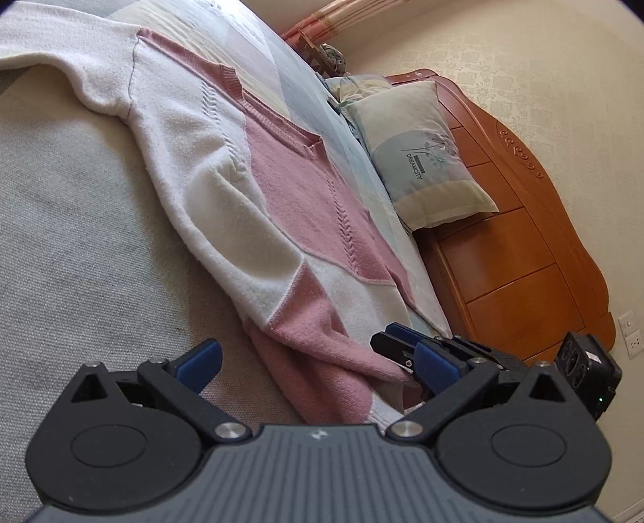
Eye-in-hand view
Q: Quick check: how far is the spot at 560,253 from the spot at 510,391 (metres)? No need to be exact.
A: 1.14m
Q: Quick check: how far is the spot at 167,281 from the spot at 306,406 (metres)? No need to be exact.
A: 0.12m
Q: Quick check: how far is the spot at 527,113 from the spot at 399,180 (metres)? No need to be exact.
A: 0.97m
